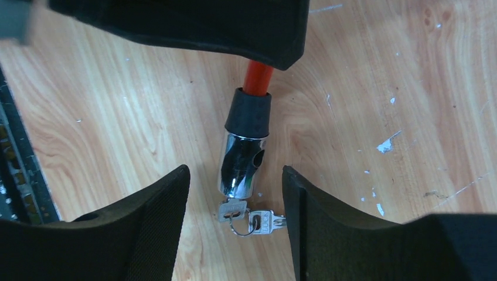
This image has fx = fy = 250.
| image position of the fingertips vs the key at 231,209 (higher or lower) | higher |
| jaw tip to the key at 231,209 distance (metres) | 0.029 |
